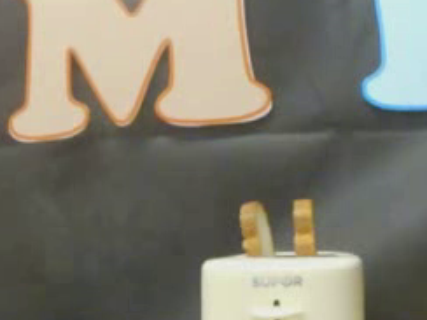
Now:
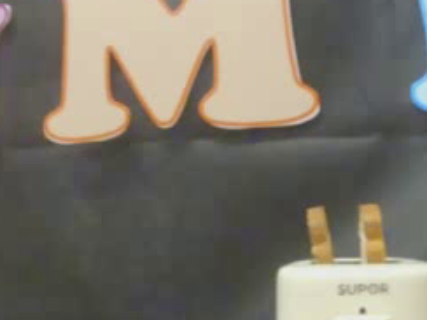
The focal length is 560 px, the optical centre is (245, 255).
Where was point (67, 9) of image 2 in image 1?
[31, 12]
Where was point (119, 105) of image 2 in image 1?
[79, 104]
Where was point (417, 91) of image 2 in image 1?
[368, 87]
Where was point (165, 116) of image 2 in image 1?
[122, 114]
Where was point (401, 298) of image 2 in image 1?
[316, 290]
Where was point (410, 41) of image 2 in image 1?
[363, 38]
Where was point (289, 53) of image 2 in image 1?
[243, 51]
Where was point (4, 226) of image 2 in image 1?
out of view
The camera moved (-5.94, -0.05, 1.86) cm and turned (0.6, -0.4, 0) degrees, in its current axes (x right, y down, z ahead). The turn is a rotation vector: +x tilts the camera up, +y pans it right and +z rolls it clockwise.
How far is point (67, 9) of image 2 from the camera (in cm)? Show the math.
Match in image 1: (31, 12)
Lens distortion: too large to triangulate
Depth ≈ 80.9 cm
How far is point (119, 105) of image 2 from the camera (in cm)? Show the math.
Match in image 1: (79, 104)
Lens distortion: too large to triangulate
Depth ≈ 79.6 cm
